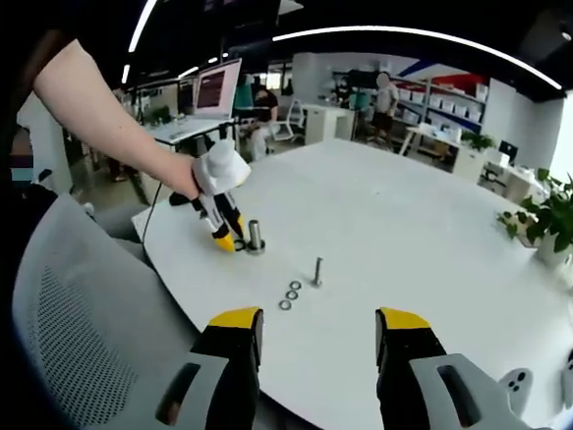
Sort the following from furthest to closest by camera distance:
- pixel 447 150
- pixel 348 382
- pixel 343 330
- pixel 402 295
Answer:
pixel 447 150 > pixel 402 295 > pixel 343 330 > pixel 348 382

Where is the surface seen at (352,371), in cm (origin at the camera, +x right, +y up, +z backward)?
(7.7, -20.1, -20.0)

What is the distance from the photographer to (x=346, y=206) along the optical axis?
0.538 metres

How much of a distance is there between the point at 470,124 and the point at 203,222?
5726mm

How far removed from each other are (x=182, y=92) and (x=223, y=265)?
633.4cm

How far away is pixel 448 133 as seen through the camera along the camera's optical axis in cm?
239.6

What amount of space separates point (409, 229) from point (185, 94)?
6387mm

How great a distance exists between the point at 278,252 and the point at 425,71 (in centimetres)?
613.5

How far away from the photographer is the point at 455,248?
1.234 feet

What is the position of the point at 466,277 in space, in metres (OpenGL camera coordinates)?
(0.373, -0.133, -0.300)

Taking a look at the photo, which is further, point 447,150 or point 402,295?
point 447,150

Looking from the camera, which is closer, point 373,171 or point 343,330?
point 343,330

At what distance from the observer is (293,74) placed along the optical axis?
5668 millimetres

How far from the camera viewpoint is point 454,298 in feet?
0.869

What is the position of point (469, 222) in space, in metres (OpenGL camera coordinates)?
(0.575, -0.021, -0.470)

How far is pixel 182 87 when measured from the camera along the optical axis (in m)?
4.614

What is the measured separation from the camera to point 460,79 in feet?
9.677

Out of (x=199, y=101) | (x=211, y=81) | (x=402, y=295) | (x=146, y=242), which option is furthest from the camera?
(x=199, y=101)

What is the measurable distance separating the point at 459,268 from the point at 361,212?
288mm

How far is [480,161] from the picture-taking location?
5.868 ft

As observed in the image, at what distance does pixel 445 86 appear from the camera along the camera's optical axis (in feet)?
10.865

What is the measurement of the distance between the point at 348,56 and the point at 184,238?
649.4cm

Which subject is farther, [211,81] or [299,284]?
[211,81]
